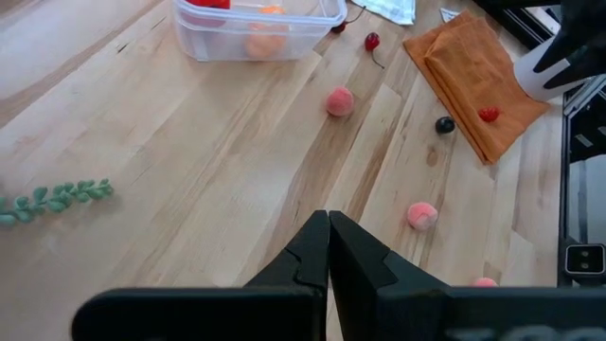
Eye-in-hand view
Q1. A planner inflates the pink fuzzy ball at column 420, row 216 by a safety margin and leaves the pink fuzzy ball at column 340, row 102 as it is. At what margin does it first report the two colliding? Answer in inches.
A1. Roughly 5.1 in.

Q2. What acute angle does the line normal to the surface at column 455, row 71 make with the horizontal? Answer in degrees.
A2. Roughly 83 degrees.

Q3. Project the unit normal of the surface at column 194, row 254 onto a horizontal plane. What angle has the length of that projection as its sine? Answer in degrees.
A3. Roughly 0 degrees.

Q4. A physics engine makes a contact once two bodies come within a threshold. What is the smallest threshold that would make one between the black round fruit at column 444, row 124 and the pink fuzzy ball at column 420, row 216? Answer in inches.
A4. Roughly 5.1 in.

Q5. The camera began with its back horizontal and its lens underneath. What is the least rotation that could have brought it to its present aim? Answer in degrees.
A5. Roughly 30 degrees.

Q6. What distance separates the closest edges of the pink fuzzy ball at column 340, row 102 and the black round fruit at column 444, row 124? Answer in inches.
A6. Roughly 5.5 in.

